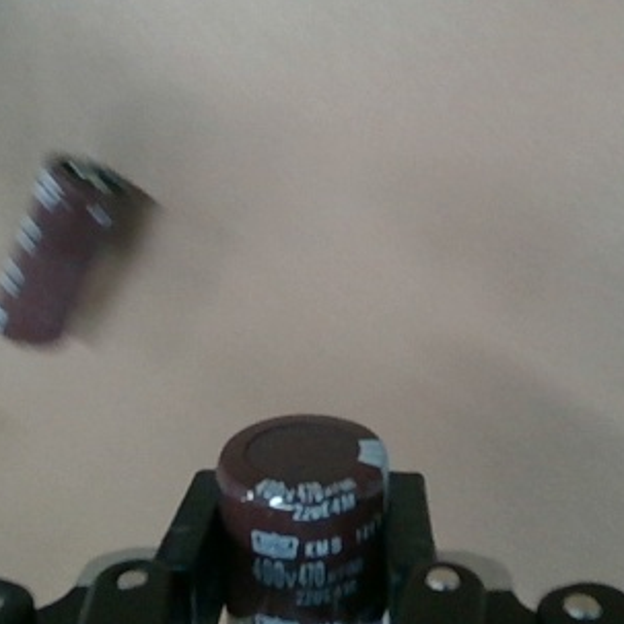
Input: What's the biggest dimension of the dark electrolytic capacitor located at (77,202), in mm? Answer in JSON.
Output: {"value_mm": 65}
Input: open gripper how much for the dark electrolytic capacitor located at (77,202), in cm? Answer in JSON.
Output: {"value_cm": 2.5}
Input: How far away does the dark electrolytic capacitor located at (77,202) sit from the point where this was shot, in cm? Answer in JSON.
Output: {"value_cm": 25.6}
